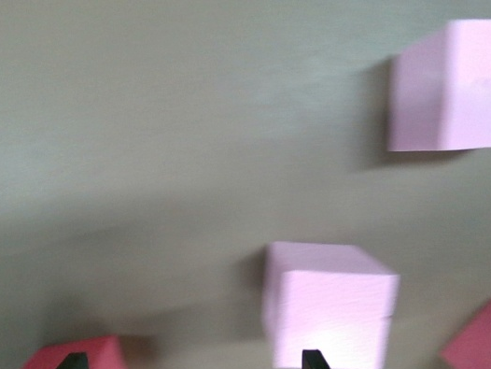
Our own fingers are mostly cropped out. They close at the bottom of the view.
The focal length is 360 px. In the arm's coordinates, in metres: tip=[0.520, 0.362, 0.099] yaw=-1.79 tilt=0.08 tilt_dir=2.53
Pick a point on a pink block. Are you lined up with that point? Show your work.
Pink block: pixel (453, 97)
Going straight down, the gripper lands at: (207, 282)
Error right in the image ≈ 0.131 m
Error up in the image ≈ 0.117 m
Image right, in the arm's axes = (cos(yaw), sin(yaw)) = (cos(-1.79), sin(-1.79)) = (-0.217, -0.976)
Image up, in the arm's axes = (-sin(yaw), cos(yaw)) = (0.976, -0.217)
Move = error right × image right + error up × image up = 0.131 × (-0.217, -0.976) + 0.117 × (0.976, -0.217) = (0.086, -0.153) m
Goal = tip + move = (0.520, 0.362) + (0.086, -0.153) = (0.606, 0.209) m
Length of the move = √(0.086² + (-0.153)²) = 0.176 m
Lined up (within 0.02 m)? 0.176 ≥ 0.02, so no
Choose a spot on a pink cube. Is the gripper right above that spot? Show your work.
Pink cube: pixel (482, 354)
Going straight down, the gripper lands at: (207, 282)
Error right in the image ≈ 0.189 m
Error up in the image ≈ -0.046 m
Image right, in the arm's axes = (cos(yaw), sin(yaw)) = (cos(-1.79), sin(-1.79)) = (-0.217, -0.976)
Image up, in the arm's axes = (-sin(yaw), cos(yaw)) = (0.976, -0.217)
Move = error right × image right + error up × image up = 0.189 × (-0.217, -0.976) + (-0.046) × (0.976, -0.217) = (-0.086, -0.174) m
Goal = tip + move = (0.520, 0.362) + (-0.086, -0.174) = (0.434, 0.188) m
Length of the move = √((-0.086)² + (-0.174)²) = 0.194 m
Lined up (within 0.02 m)? 0.194 ≥ 0.02, so no
